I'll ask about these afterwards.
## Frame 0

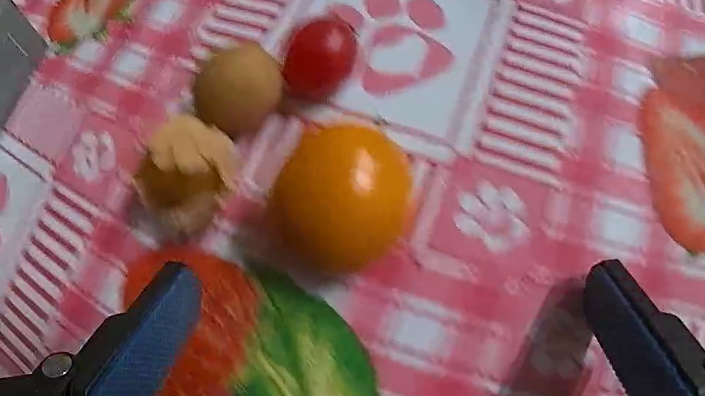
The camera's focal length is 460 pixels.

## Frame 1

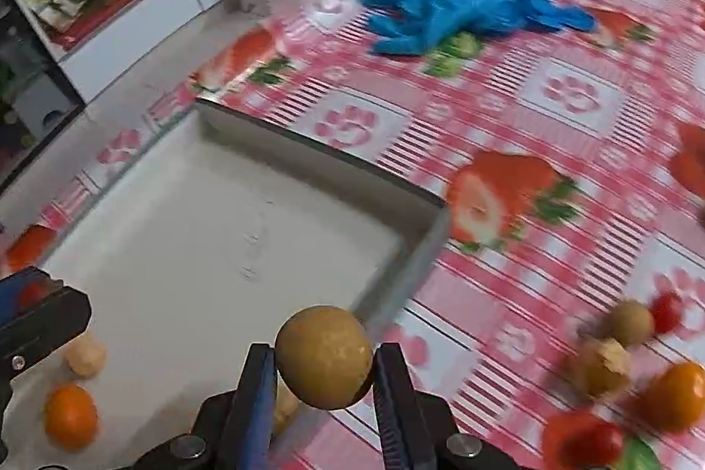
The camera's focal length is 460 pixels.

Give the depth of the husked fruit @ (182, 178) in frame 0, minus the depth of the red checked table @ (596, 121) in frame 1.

-17.5 cm

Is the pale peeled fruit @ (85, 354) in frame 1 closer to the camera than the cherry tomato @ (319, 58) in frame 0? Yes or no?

No

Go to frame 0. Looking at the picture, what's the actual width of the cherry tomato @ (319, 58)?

About 2.1 cm

